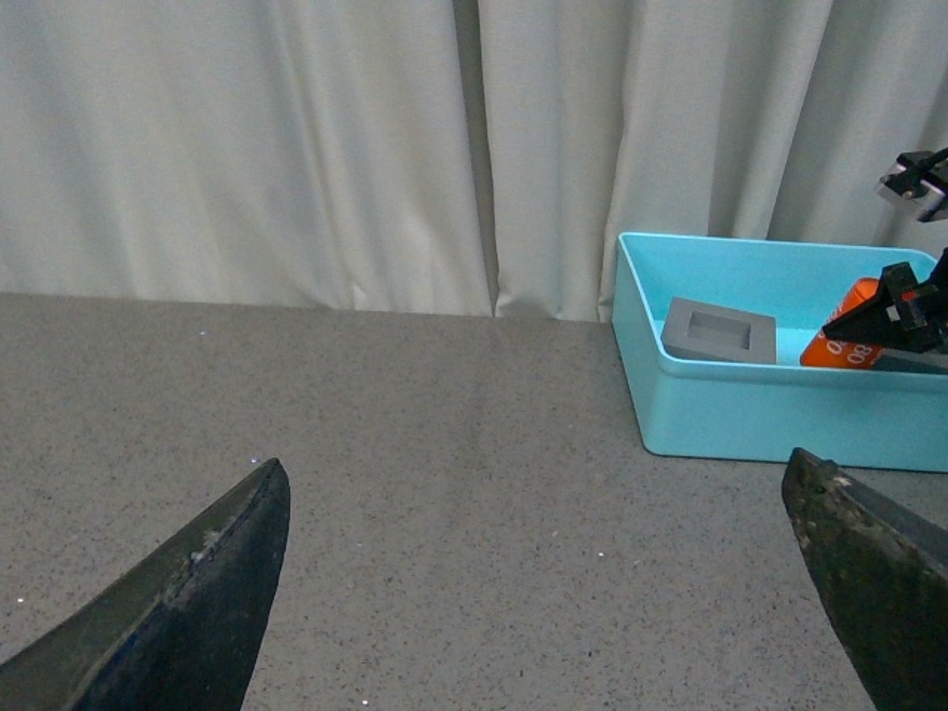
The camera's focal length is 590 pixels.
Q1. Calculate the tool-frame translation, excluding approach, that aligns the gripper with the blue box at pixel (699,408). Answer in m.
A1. Shift 0.164 m right and 0.188 m down.

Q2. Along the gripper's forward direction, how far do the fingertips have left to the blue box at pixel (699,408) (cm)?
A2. 29.6 cm ahead.

